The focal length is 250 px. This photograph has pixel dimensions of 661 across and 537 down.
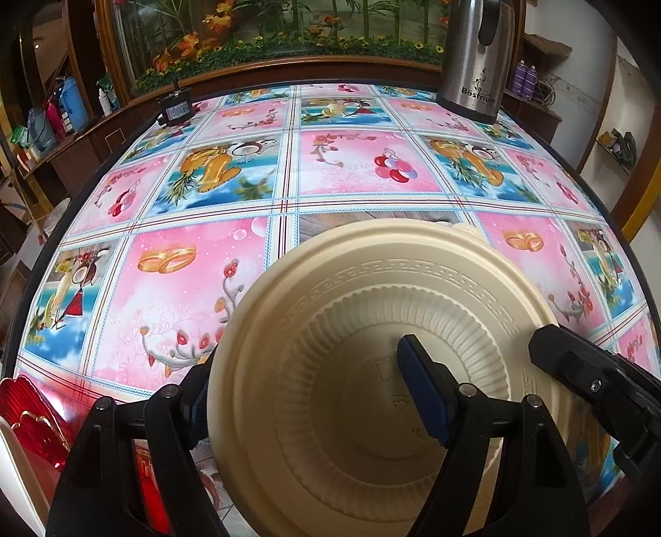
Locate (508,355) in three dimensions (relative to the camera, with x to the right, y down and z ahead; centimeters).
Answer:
(9.2, 4.1, 9.3)

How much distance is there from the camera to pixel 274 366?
9.6 cm

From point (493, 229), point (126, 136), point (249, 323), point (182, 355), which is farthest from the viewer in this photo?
point (126, 136)

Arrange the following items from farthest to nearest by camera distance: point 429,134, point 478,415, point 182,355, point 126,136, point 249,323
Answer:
point 126,136 > point 429,134 > point 182,355 > point 249,323 > point 478,415

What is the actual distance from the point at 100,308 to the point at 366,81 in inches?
22.32

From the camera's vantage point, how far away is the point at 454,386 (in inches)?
2.87

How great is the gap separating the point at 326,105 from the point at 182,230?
28.9 centimetres

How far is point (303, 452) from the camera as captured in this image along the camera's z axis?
0.089m

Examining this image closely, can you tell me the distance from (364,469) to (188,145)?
370 millimetres

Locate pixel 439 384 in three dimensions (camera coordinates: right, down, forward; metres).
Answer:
(0.042, 0.039, 0.075)

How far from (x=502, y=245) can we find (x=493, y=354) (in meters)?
0.103

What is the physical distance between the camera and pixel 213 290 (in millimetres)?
148

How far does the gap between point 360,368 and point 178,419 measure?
8.6cm

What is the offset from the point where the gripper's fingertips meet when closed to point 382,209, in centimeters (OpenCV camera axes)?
(4.9, -8.1, 5.3)

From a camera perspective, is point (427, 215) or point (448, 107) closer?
point (427, 215)

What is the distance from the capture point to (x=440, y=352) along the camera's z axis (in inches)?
4.66

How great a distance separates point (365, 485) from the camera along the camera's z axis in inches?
3.26

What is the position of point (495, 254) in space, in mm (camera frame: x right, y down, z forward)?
(84, -8, 99)

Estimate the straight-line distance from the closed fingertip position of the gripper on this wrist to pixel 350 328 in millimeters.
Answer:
19

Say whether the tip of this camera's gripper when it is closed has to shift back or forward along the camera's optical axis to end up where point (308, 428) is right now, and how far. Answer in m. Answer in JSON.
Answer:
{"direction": "back", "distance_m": 0.031}

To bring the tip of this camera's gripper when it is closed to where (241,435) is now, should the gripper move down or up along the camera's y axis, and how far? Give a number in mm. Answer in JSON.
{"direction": "down", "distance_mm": 18}

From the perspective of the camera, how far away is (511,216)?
18.1cm

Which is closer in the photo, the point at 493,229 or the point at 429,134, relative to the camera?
the point at 493,229

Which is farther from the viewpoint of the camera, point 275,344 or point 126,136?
point 126,136

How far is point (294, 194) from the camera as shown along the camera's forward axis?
19.6 centimetres

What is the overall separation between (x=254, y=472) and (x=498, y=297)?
12.3cm

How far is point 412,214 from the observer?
0.179m
